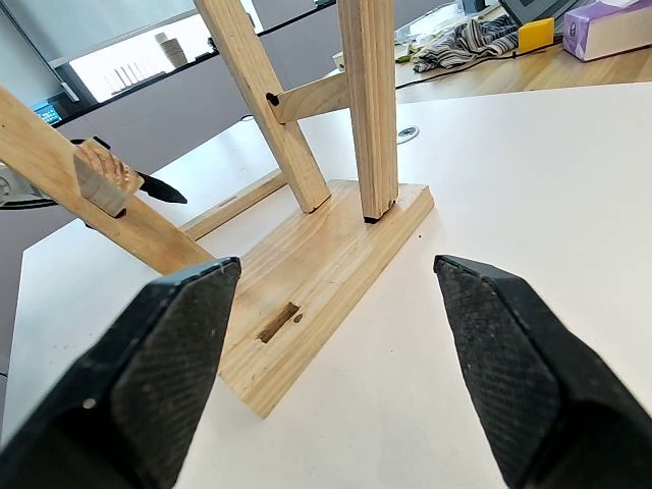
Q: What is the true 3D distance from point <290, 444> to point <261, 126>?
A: Just about 26.4cm.
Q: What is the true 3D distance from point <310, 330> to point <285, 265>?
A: Just about 8.4cm.
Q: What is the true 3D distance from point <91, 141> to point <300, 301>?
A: Just about 18.6cm.
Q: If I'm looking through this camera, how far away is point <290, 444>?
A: Roughly 17.8cm.
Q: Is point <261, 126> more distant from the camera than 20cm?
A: Yes.
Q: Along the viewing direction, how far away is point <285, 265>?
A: Approximately 28.1cm.
